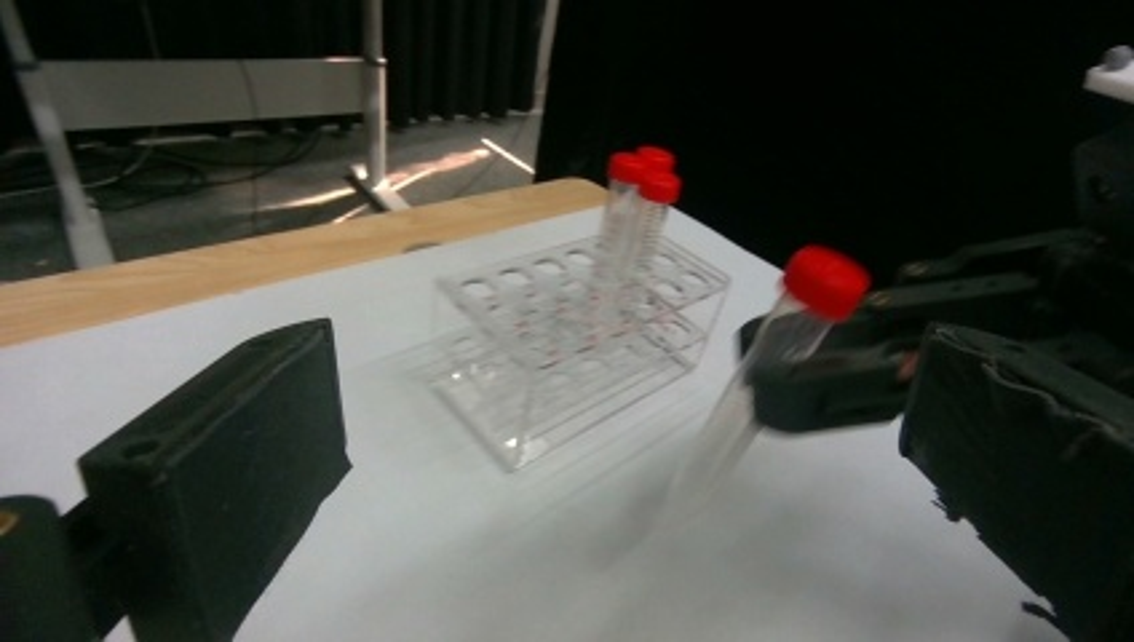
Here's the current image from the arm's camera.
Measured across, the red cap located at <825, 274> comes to 2 cm.
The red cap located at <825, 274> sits 15 cm from the camera.
